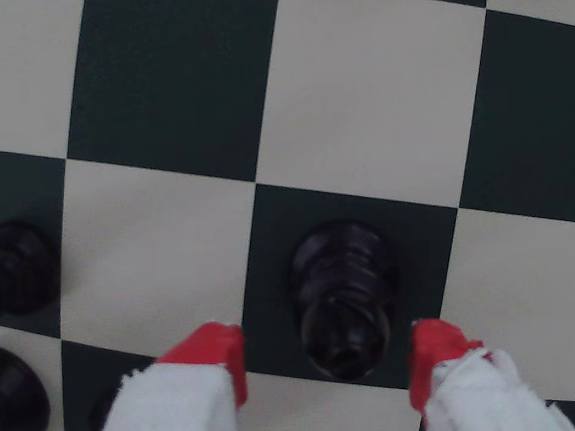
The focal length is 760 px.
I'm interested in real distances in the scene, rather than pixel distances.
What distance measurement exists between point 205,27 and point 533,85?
0.198ft

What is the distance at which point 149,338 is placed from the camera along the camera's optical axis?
0.476 ft

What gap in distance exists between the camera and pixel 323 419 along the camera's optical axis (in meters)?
0.146

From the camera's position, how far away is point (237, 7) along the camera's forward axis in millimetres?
132

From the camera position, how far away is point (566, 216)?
135 millimetres

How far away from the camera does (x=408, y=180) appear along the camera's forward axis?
13.5cm

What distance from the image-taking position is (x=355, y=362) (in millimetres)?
102

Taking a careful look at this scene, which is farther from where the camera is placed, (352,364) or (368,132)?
(368,132)

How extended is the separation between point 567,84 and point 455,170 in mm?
27

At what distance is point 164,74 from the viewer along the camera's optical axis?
13.5 cm

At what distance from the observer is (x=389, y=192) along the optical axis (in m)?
0.136

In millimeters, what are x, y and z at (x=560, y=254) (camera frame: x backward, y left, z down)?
(-136, -51, 8)

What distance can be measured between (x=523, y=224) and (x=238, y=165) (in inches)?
2.12

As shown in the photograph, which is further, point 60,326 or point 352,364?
point 60,326

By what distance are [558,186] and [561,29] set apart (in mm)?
29

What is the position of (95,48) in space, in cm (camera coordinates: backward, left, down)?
(-13.5, 3.6, -3.1)

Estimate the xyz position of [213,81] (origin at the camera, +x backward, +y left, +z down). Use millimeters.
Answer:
(-134, 13, -24)

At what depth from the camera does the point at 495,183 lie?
13.5cm

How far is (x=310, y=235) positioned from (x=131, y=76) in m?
0.044

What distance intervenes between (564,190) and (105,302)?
0.091m
